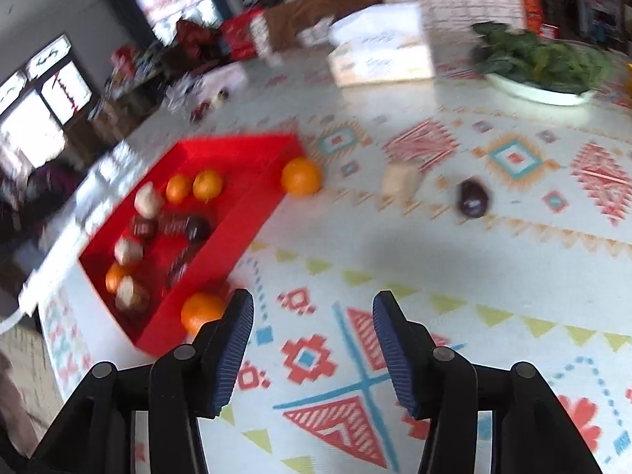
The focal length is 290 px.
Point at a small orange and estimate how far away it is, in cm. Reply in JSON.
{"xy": [301, 174], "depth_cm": 24.4}
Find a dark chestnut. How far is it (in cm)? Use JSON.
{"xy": [472, 195], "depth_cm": 17.5}
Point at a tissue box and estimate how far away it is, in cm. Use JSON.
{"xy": [409, 61], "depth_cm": 33.0}
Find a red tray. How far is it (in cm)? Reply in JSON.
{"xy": [250, 164], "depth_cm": 33.2}
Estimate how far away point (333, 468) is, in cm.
11.3
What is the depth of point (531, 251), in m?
0.152
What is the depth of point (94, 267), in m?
0.305
